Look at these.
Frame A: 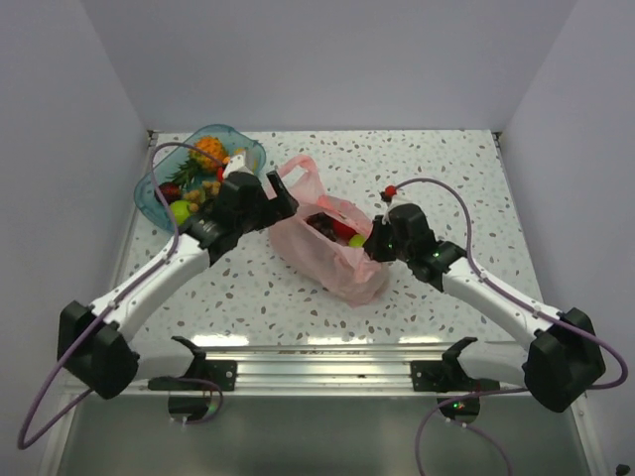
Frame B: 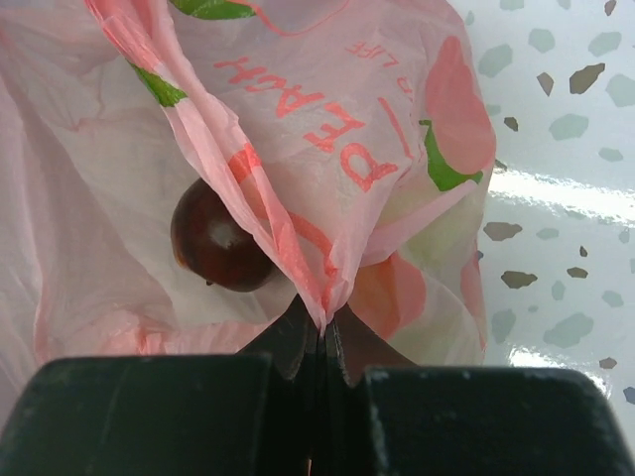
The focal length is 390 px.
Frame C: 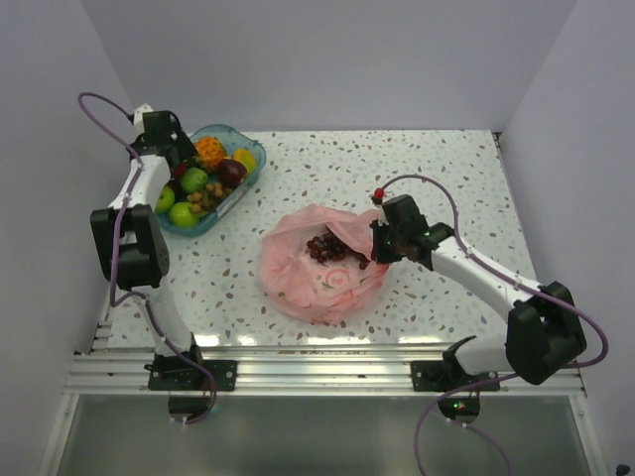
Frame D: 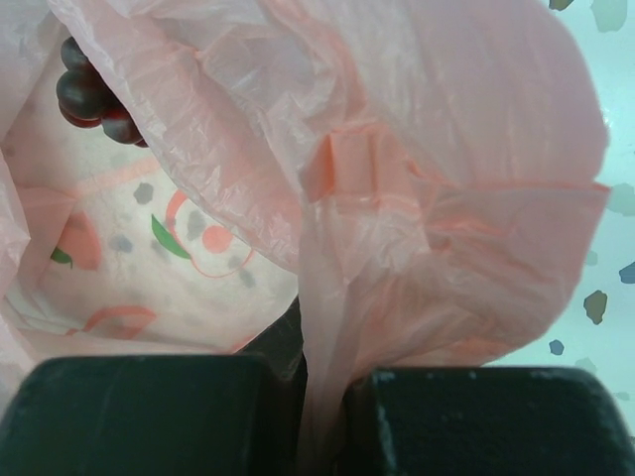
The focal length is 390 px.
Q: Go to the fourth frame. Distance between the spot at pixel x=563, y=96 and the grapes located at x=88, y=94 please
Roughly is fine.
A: 8 inches
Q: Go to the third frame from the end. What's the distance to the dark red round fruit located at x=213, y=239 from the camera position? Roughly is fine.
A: 8 inches
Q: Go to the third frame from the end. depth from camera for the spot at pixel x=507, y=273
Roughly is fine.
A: 9 inches
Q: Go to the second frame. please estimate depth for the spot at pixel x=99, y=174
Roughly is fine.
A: 10 inches
